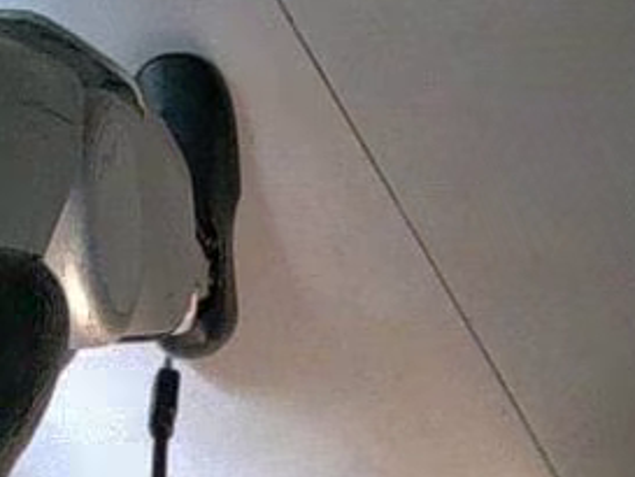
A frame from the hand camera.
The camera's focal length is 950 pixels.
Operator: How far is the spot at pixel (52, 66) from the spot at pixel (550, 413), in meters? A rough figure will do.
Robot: 0.46 m.
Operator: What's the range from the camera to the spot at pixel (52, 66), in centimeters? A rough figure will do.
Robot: 27 cm.
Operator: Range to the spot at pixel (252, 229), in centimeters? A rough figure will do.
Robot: 62 cm.
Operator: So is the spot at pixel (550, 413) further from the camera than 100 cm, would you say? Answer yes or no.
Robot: No.
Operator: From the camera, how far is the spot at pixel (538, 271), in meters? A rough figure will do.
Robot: 0.62 m.
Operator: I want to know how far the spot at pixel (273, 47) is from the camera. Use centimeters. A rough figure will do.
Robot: 59 cm.
